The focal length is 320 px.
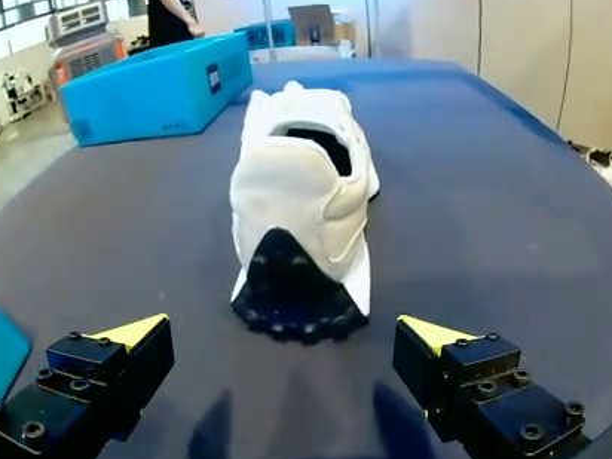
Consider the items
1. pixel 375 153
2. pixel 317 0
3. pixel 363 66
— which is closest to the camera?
pixel 375 153

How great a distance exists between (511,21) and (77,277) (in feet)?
8.301

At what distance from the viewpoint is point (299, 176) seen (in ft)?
0.460

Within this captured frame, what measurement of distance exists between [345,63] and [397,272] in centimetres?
85.9

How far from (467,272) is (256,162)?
18.2 centimetres

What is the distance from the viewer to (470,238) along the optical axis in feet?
0.821

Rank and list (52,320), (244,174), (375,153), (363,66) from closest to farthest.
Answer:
(244,174), (52,320), (375,153), (363,66)

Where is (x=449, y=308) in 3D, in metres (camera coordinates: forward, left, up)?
(0.199, -0.100, -0.056)

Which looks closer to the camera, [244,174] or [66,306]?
[244,174]

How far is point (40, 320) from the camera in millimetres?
195

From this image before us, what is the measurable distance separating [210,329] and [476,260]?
20.9 cm

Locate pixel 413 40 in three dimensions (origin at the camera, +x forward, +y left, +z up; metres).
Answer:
(1.819, -0.781, 1.294)

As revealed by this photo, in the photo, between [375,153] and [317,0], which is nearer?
[375,153]

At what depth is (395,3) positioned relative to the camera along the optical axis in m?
1.681

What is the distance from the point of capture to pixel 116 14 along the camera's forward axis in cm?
488.3

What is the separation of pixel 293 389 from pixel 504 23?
7.993 feet

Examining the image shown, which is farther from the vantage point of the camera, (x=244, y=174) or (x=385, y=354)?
(x=385, y=354)

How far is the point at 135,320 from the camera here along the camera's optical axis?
0.670 ft

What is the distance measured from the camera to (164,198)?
0.334 metres

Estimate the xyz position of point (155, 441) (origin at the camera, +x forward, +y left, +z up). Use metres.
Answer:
(0.135, 0.082, -0.125)

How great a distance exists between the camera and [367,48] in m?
1.983

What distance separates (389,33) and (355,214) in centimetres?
222.5

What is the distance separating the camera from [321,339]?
0.192 metres
